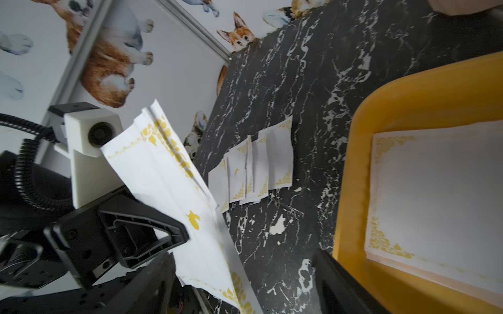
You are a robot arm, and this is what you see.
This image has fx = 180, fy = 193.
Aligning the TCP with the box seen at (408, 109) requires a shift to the right.
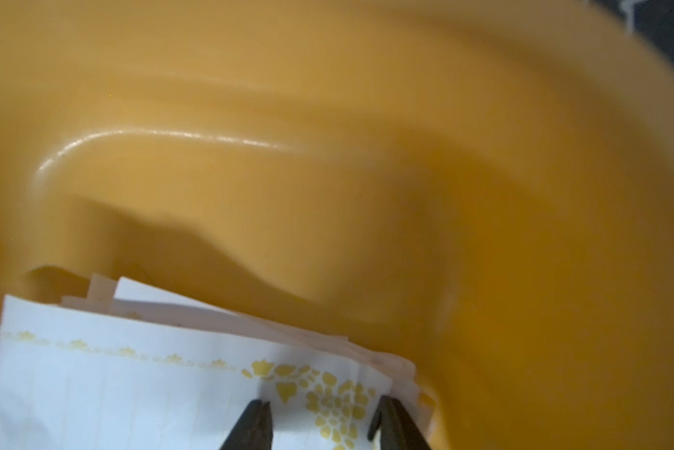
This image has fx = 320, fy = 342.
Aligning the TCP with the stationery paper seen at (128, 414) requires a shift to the left.
